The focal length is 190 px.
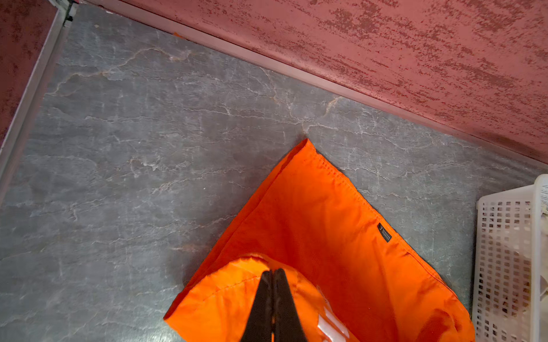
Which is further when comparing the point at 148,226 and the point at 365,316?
the point at 365,316

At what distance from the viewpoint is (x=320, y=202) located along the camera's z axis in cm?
34.7

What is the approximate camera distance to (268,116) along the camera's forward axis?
0.34 meters

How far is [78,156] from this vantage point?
266 millimetres

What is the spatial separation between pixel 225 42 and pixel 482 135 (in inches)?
23.42

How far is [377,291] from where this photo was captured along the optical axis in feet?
1.16

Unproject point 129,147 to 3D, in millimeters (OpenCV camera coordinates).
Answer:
(-211, -32, 283)

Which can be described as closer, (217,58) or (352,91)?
(217,58)

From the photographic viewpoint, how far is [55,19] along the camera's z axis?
30.7cm

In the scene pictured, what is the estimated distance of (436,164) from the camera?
1.379 feet

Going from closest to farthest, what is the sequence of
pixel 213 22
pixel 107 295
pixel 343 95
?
pixel 107 295, pixel 213 22, pixel 343 95

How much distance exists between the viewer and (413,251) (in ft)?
1.25

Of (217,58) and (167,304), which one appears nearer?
(167,304)

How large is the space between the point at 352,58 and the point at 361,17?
7.3cm

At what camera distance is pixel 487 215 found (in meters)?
0.40

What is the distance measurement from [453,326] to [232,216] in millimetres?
447

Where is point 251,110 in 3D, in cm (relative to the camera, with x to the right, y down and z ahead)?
(-3.9, -9.8, 33.3)

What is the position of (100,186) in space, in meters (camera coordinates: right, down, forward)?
(-0.242, 0.020, 0.269)

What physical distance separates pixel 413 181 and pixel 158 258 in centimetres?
47.7

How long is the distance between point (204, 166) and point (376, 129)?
333 mm

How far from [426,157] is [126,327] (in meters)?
0.59

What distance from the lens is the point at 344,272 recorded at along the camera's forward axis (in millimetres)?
346

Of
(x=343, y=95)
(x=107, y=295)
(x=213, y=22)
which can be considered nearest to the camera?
(x=107, y=295)
